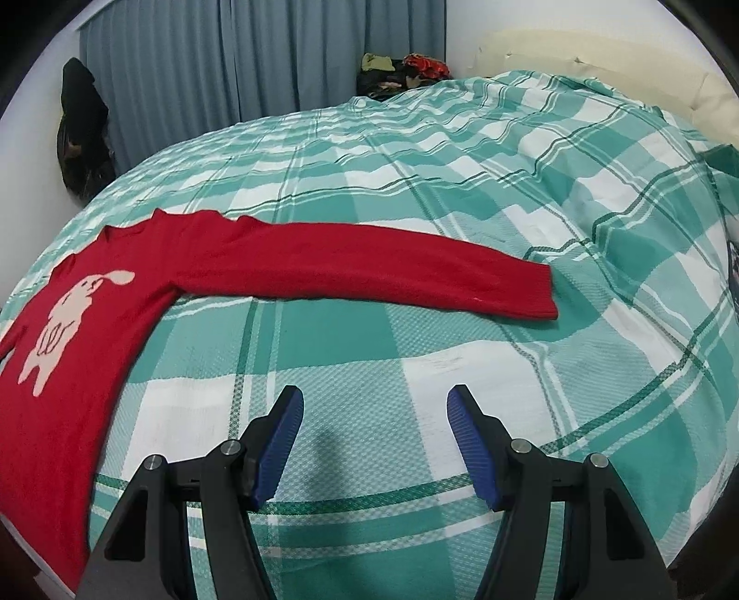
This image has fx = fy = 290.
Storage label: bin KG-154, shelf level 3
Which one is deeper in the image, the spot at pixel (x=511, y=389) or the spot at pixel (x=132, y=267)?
The spot at pixel (x=132, y=267).
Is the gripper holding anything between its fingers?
No, there is nothing held between the gripper's fingers.
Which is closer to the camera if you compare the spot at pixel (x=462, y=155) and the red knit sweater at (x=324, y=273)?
The red knit sweater at (x=324, y=273).
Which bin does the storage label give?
The label gives bin KG-154.
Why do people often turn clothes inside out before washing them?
To help protect the colours and prints
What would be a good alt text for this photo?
A red long-sleeved top with a pale animal-like design lies on a green and white checked bed cover in front of a black gripper.
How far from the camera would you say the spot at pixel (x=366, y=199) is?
31.9 cm.
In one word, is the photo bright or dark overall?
Bright
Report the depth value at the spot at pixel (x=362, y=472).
11.9 cm.
